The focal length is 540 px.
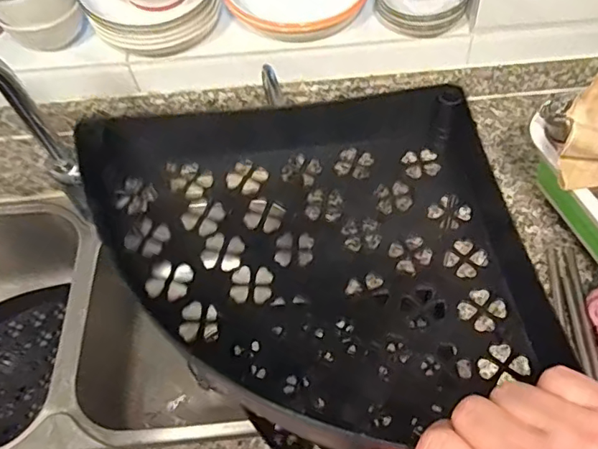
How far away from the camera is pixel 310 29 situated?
0.81 metres

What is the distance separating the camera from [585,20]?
0.76 meters

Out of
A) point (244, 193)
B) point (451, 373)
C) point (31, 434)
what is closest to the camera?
point (451, 373)

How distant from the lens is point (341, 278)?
0.34 metres

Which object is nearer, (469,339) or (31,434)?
(469,339)

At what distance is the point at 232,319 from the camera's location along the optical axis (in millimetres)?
321

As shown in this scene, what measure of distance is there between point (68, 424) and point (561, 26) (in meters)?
0.83

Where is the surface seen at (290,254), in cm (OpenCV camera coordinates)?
(-0.4, 2.2, 35.2)

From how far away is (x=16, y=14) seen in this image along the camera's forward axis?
779mm

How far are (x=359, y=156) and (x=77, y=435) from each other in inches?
18.74

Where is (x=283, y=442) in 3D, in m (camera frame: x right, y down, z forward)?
(-0.015, 0.235, 0.554)

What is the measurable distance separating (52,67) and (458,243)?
719 millimetres

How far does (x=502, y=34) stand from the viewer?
0.78 m

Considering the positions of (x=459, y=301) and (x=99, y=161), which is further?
(x=99, y=161)

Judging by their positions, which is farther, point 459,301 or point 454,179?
point 454,179

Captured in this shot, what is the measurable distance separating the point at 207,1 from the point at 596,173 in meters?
0.57

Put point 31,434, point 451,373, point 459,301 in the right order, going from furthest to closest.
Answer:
point 31,434 > point 459,301 > point 451,373

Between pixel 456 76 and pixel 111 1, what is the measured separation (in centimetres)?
48.8

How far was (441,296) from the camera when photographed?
1.053 feet

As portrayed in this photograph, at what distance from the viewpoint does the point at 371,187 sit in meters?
0.38

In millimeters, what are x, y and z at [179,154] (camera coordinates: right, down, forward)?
(-82, -46, 399)

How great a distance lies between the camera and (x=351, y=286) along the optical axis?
332 millimetres

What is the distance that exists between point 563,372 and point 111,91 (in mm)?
775
